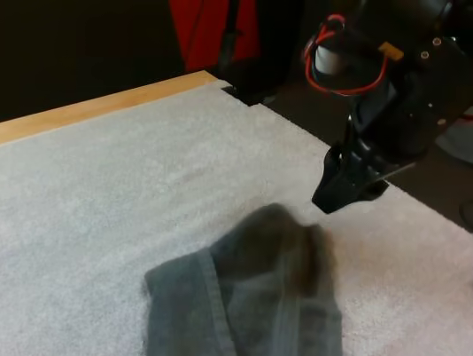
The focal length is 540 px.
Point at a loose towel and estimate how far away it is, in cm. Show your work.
Pixel: (259, 337)
Edges: (148, 314), (340, 314)
Span in pixels = 340 - 148 = 192 px
Actual span ~ 18.1 cm
Distance = focal length * actual span / span in pixels = 540 * 18.1 / 192 = 50.9 cm
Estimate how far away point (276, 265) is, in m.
0.542
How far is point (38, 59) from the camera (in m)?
0.745
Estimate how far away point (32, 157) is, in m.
0.603
